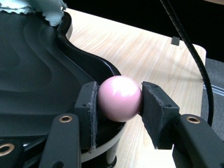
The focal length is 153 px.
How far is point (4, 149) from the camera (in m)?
0.06
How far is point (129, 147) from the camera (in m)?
0.21
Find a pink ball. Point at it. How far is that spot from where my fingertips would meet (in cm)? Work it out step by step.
Where the fingertips would meet: at (119, 94), depth ≈ 11.4 cm
Pink ball: at (119, 98), depth ≈ 9.1 cm
Forward = object depth − fingertip depth = 9.1 − 11.4 = -2.3 cm
Right of the fingertips ≈ -0.2 cm
Down from the fingertips ≈ 0.1 cm
Distance = √(forward² + right² + down²) = √((-2.3)² + (-0.2)² + 0.1²) = 2.3 cm
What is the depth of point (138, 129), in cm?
23.6
